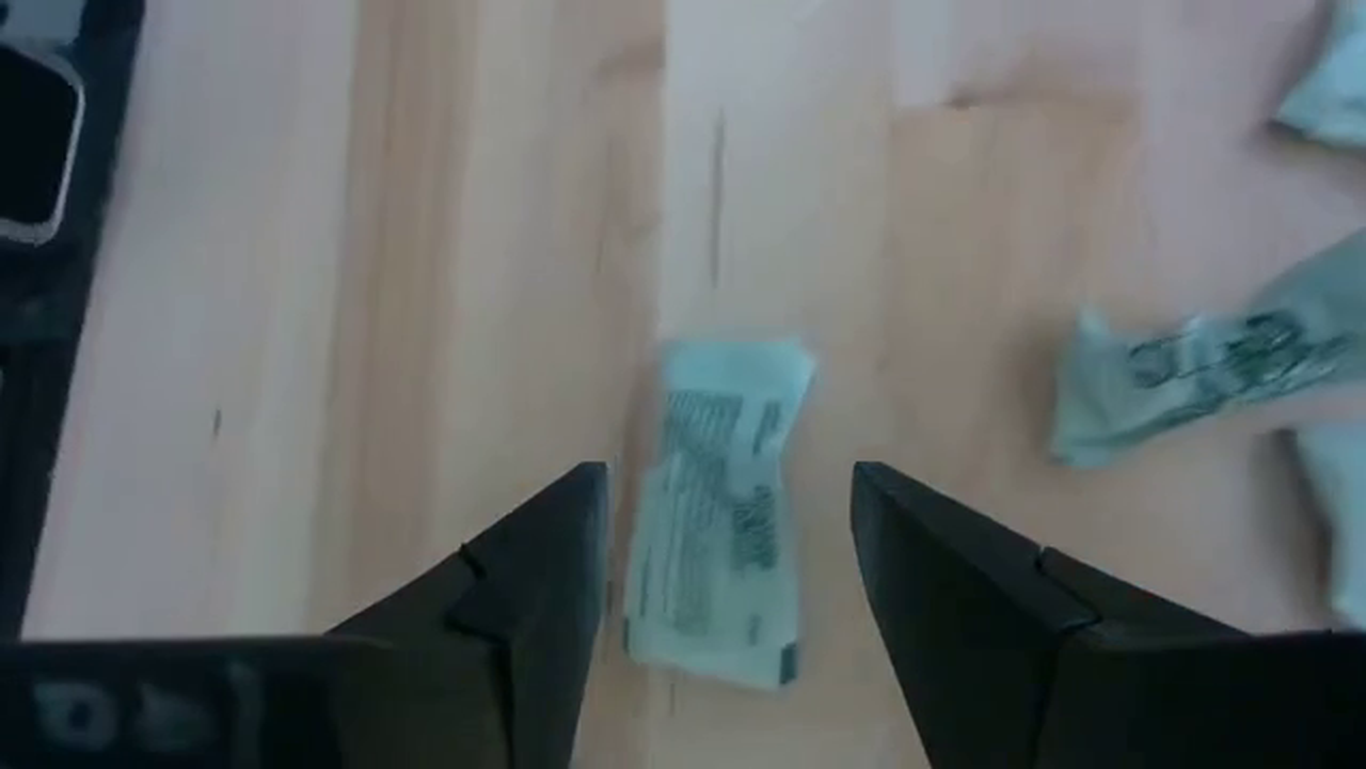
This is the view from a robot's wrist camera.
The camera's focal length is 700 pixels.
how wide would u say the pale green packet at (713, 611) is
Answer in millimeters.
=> 27 millimeters
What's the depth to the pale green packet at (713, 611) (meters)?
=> 0.116 meters
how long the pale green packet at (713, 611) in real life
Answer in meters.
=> 0.058 meters
